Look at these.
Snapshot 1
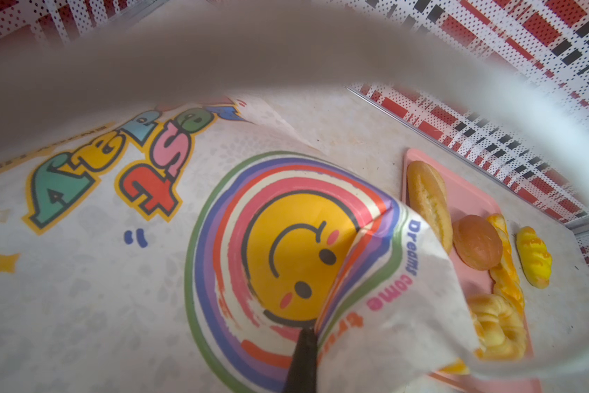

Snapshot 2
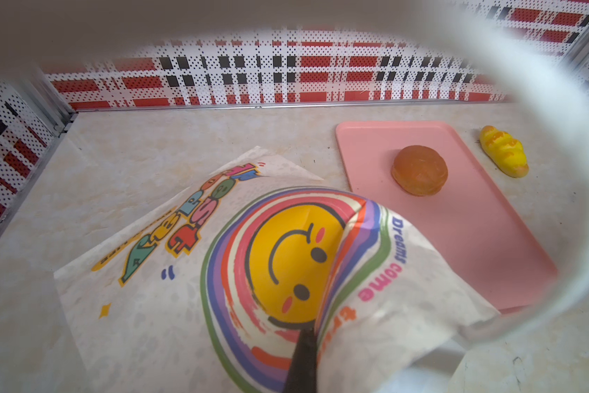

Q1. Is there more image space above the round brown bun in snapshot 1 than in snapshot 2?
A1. yes

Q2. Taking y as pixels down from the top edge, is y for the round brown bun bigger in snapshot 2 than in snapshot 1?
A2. no

